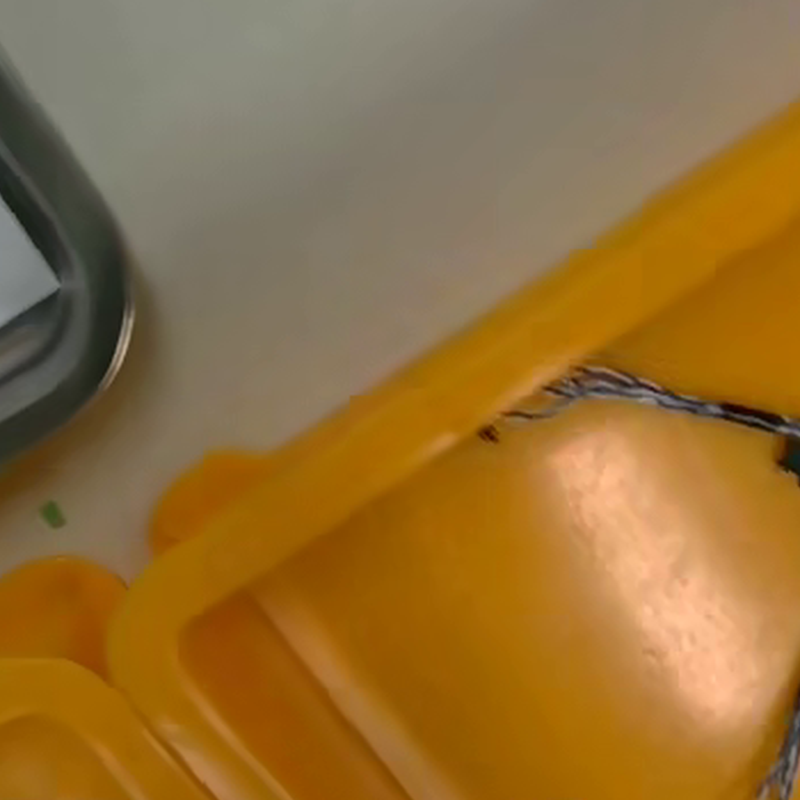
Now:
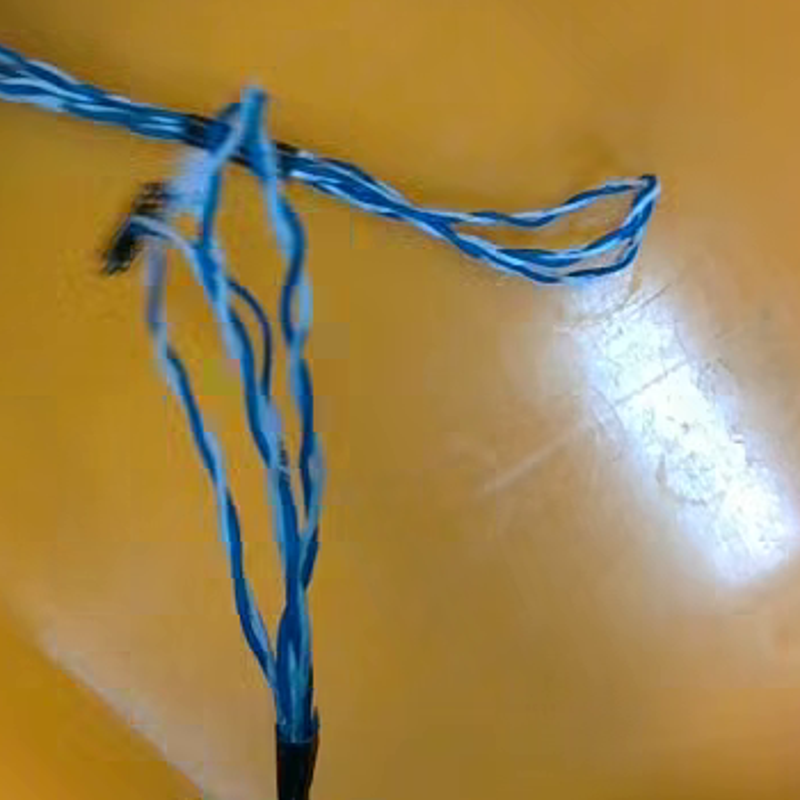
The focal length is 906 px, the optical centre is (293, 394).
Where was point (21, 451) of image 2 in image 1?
[574, 608]
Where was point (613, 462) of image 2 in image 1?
out of view
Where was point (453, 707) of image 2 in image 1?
[799, 785]
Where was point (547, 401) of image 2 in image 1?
out of view
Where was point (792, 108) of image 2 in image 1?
out of view
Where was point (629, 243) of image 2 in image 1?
out of view
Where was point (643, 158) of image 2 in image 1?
out of view
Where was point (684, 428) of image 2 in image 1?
out of view
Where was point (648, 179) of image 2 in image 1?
out of view
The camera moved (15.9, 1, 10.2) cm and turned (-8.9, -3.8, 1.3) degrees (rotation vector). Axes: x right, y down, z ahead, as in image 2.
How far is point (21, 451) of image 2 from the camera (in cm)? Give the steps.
Match in image 1: (574, 608)
Lens distortion: small
Corrected for the turn = (574, 608) rotated by (8.9, 3.8, -1.3) degrees = (637, 460)
Parallax in x = 637 - 21 = 616 px
Pixels from centre = 637 - 293 = 344 px
Depth = (focal length × move right - pixels from centre × move ahead) / parallax = (906 × 15.9 - 344 × 10.2) / 616 = (14405.4 - 3508.8) / 616 = 10896.6 / 616 = 17.7 cm
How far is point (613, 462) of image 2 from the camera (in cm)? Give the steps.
Match in image 1: out of view, so can't triangulate
Depth ≈ 18.4 cm
